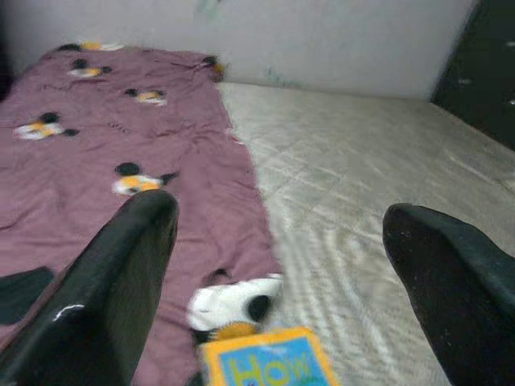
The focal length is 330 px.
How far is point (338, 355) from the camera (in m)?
0.464
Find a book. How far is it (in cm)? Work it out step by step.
Pixel: (270, 362)
Endpoints: (200, 354), (325, 354)
Size in pixels = 325 - 200 = 125 px
Actual size ≈ 17.3 cm
Depth = focal length * actual size / size in pixels = 330 * 17.3 / 125 = 45.7 cm
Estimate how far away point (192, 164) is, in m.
0.761
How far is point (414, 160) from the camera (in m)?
1.058
